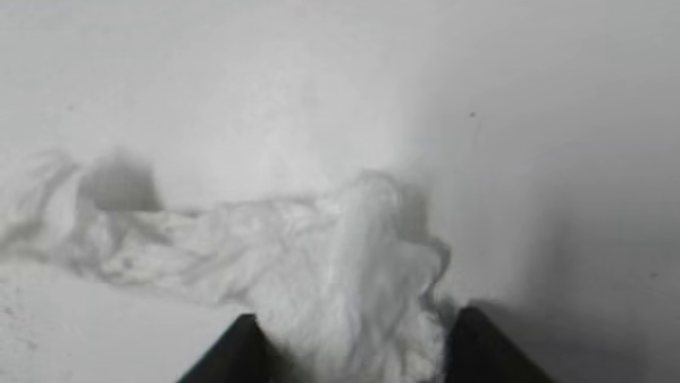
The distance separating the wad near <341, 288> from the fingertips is 0.9in.
